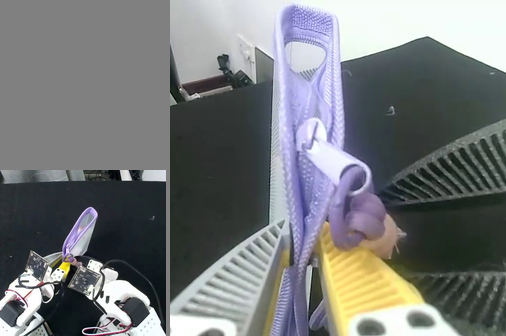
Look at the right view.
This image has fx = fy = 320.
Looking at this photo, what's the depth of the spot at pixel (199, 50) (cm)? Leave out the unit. 150.1
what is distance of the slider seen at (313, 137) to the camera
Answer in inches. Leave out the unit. 4.5
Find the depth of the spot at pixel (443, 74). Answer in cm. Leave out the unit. 60.3
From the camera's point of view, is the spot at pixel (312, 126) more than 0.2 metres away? no
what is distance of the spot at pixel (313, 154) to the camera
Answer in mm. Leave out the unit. 110
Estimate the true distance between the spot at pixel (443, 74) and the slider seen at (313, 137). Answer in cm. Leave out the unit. 55.6
